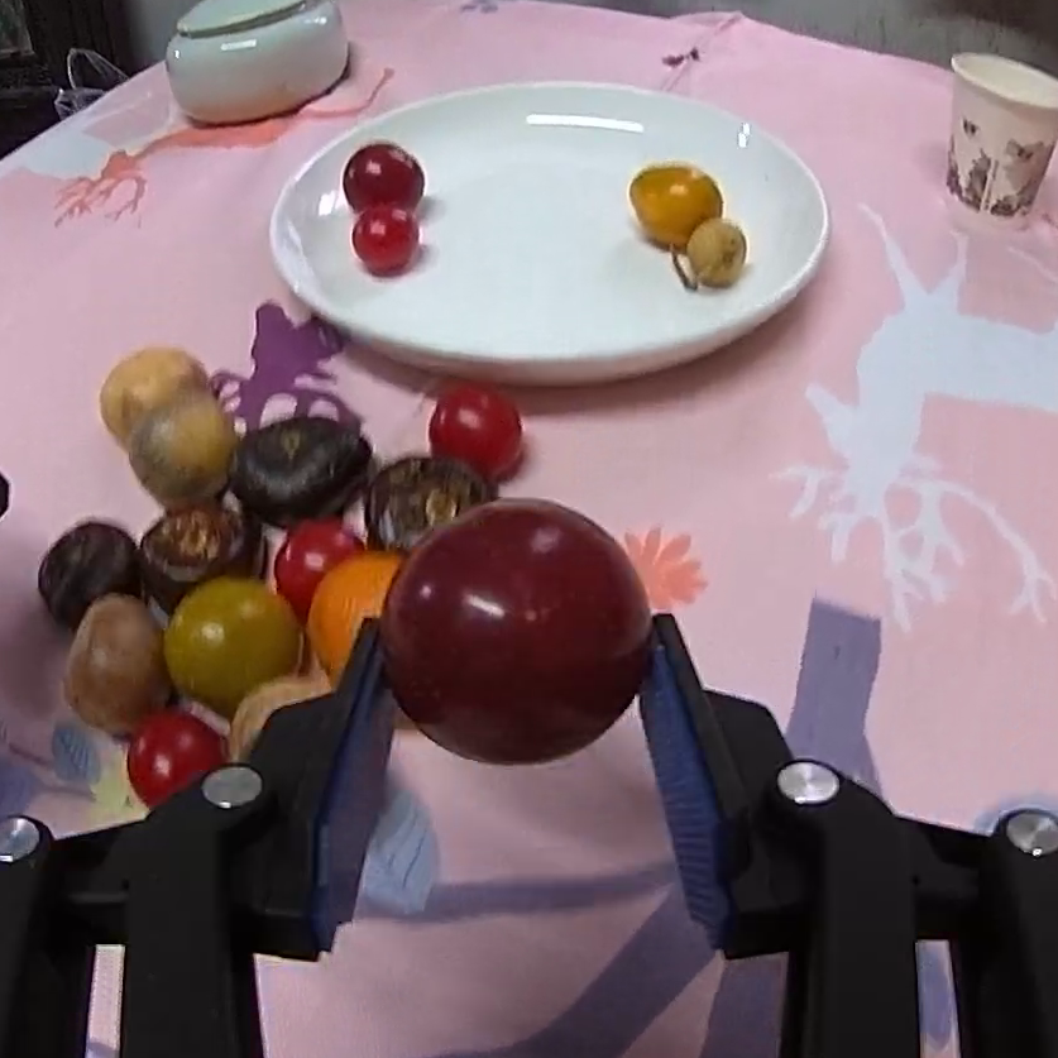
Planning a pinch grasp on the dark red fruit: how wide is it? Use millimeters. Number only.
37
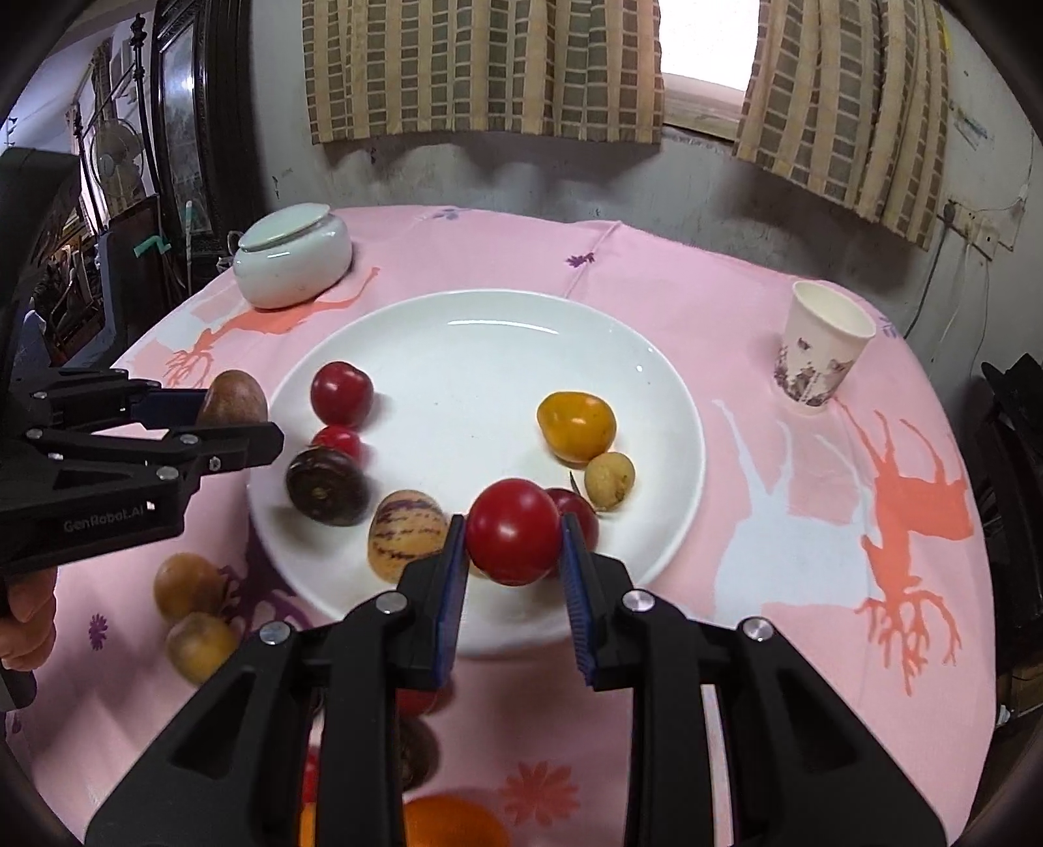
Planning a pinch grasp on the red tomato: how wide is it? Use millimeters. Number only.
26
